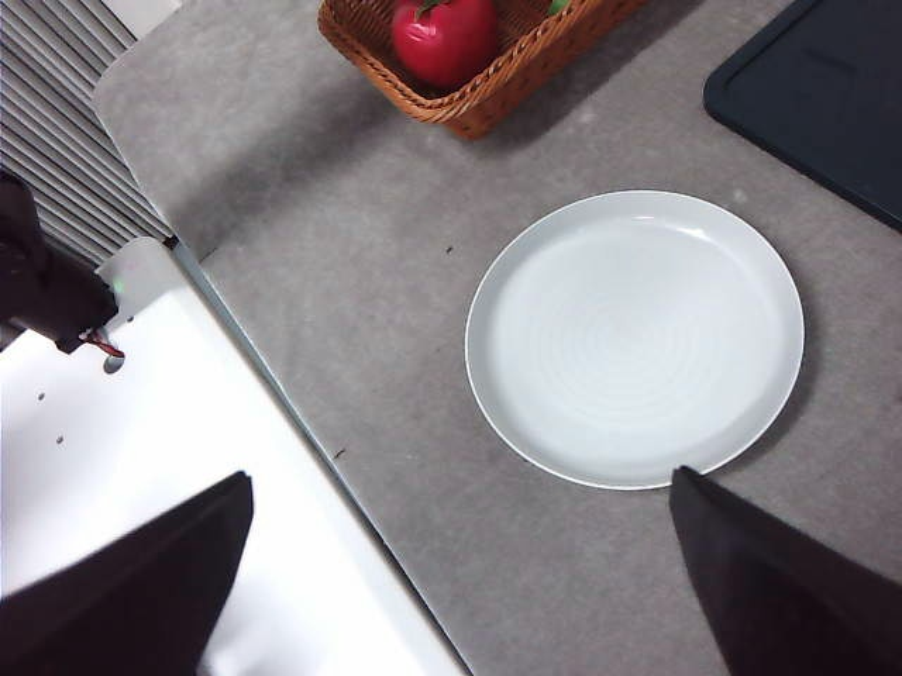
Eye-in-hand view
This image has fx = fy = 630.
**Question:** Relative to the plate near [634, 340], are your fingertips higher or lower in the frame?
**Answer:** In the frame, the fingertips appear lower than the plate near [634, 340].

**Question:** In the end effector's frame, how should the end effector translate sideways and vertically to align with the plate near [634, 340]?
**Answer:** Aligning the claw with the plate near [634, 340] in the gripper frame takes 10.1 cm right and 6.5 cm down.

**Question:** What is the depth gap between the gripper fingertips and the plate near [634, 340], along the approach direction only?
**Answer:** To be level with the plate near [634, 340], the gripper must still advance 24.3 cm.

